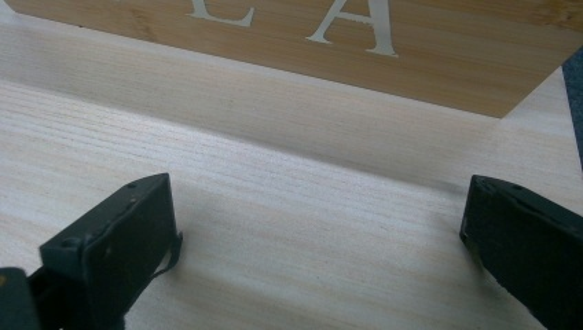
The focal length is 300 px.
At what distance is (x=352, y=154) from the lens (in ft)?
0.36

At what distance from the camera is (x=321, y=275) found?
0.09 metres

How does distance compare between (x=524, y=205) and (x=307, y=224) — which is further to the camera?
(x=307, y=224)

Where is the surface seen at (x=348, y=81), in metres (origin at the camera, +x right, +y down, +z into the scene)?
(0.024, -0.034, 0.123)

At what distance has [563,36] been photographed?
85 mm

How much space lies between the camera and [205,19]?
11.6cm

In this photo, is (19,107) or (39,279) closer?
(39,279)

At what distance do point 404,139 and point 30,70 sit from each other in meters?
0.16

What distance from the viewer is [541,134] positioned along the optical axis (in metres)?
0.11

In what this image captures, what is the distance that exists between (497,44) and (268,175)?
0.08 meters

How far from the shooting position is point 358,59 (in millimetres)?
112

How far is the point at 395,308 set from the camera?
8.7 cm

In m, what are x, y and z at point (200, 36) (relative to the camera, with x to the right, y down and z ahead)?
(-0.038, -0.054, 0.125)

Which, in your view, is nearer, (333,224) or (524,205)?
(524,205)

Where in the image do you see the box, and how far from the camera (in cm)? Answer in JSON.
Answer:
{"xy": [414, 62], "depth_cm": 10.6}

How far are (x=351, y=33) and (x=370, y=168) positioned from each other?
0.156 feet

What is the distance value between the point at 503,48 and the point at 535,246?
0.206 feet

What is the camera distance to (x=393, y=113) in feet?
0.39
